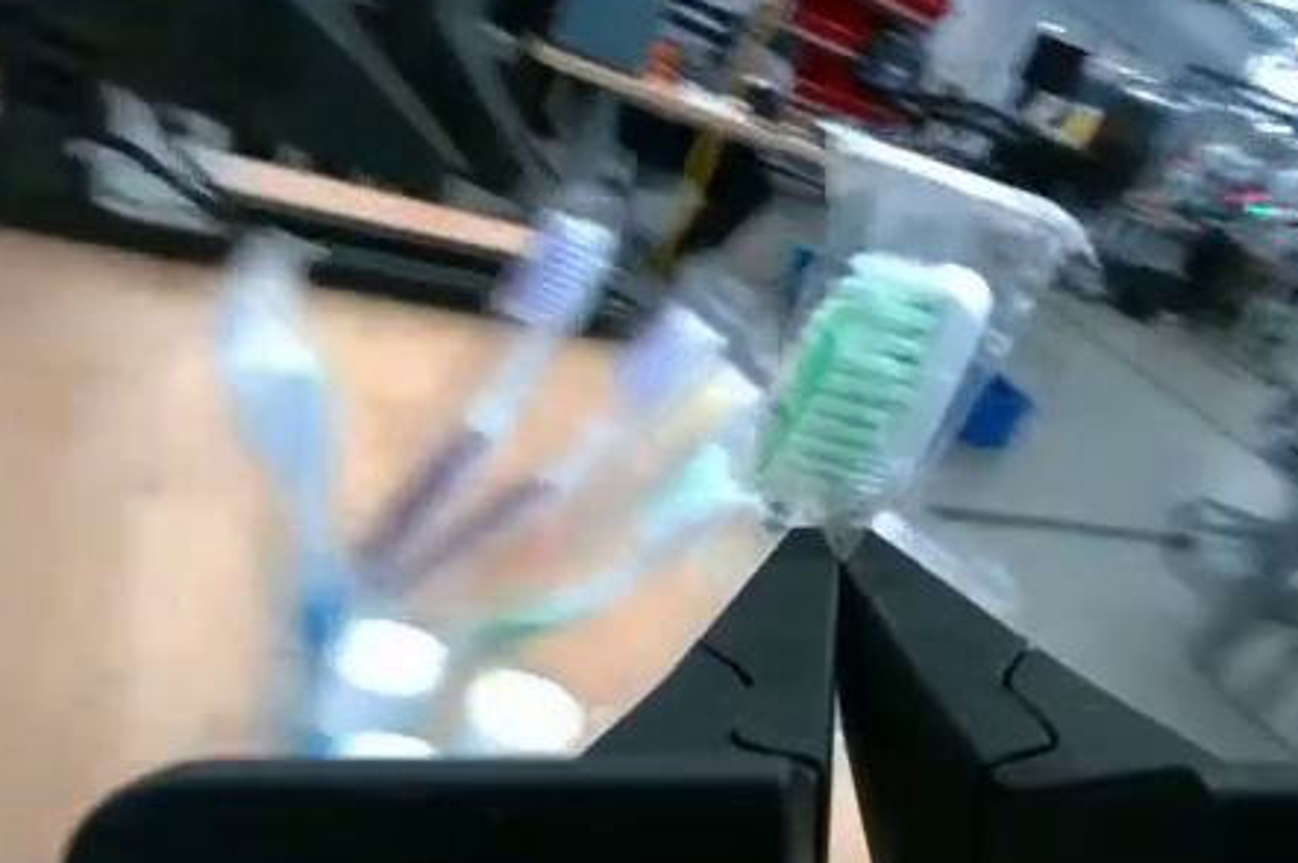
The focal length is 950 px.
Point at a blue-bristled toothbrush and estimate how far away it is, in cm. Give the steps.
Pixel: (550, 289)
Edge pixels: (370, 577), (594, 225)
Size in pixels = √((594 − 370)² + (577 − 225)²) = 417 px
Real size ≈ 11.6 cm
Depth = focal length × real size ÷ size in pixels = 950 × 11.6 ÷ 417 = 26.4 cm
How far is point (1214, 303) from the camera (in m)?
5.315
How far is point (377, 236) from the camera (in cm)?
60.5
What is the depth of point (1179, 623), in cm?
266.6
